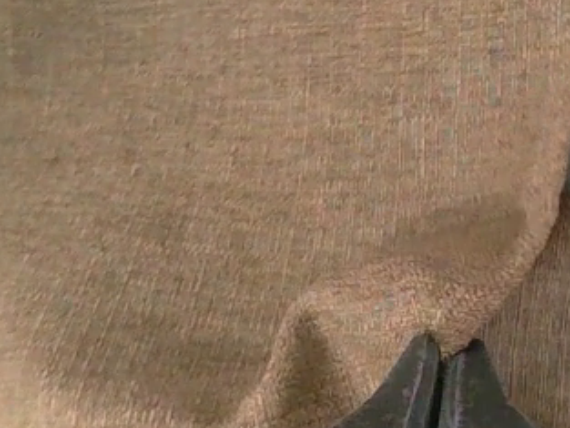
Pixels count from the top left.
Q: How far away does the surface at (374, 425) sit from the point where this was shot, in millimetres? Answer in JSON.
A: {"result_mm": 96}
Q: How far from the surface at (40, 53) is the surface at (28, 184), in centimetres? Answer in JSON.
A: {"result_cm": 3.7}
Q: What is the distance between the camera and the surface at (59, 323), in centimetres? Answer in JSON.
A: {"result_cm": 19.5}
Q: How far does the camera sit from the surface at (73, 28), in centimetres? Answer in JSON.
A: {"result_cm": 23.3}
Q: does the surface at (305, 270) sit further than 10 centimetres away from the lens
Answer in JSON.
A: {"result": true}
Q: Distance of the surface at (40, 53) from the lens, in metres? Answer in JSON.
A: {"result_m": 0.235}
